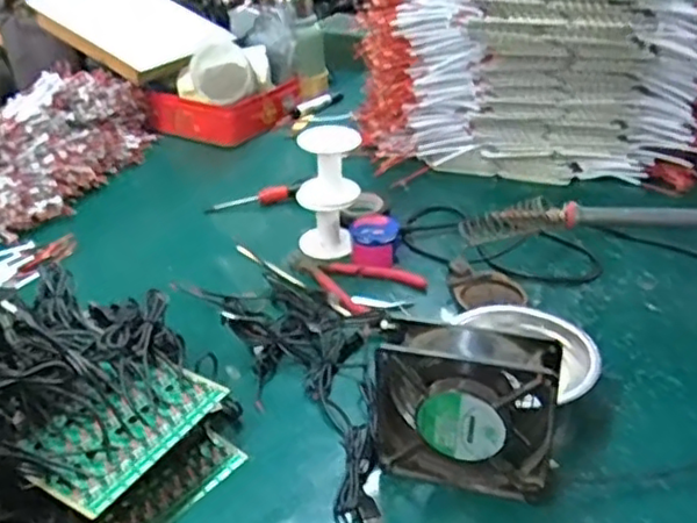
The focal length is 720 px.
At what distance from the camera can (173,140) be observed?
1.09 m

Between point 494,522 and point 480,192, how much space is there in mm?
503

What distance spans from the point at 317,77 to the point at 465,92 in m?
0.36

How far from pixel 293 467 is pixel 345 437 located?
0.05m

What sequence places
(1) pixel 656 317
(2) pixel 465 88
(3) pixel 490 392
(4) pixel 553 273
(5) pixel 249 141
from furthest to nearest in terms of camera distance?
1. (5) pixel 249 141
2. (2) pixel 465 88
3. (4) pixel 553 273
4. (1) pixel 656 317
5. (3) pixel 490 392

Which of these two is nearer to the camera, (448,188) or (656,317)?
(656,317)

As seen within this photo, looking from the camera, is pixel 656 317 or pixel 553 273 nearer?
pixel 656 317

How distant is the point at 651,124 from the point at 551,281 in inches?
11.80

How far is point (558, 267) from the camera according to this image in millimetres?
768

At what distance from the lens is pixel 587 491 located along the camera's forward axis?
52.4 cm

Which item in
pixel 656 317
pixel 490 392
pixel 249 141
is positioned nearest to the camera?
pixel 490 392

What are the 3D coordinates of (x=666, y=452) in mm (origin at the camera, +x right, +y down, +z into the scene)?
(237, 143, 550)

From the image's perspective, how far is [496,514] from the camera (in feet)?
1.67

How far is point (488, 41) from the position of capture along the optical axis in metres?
0.86

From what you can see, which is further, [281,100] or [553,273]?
[281,100]

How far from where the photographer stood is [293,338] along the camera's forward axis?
2.192 feet

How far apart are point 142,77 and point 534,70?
0.57 metres

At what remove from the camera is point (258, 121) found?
111.0 centimetres

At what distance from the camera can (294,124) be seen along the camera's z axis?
1113 mm

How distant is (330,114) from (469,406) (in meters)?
0.76

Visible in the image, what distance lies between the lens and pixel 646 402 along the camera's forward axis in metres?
0.60

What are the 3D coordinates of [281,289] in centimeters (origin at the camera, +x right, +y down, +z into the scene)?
(-6.9, 2.9, 74.0)

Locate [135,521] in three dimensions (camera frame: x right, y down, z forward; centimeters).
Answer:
(-15.3, 18.6, 50.8)
